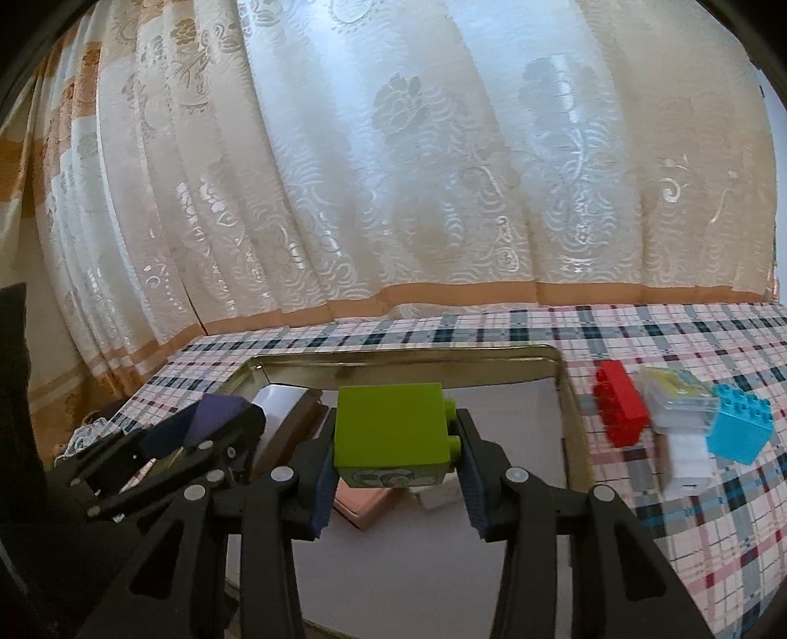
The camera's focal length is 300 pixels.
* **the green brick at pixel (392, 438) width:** 3.7 centimetres
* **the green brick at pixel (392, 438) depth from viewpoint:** 9.4 centimetres
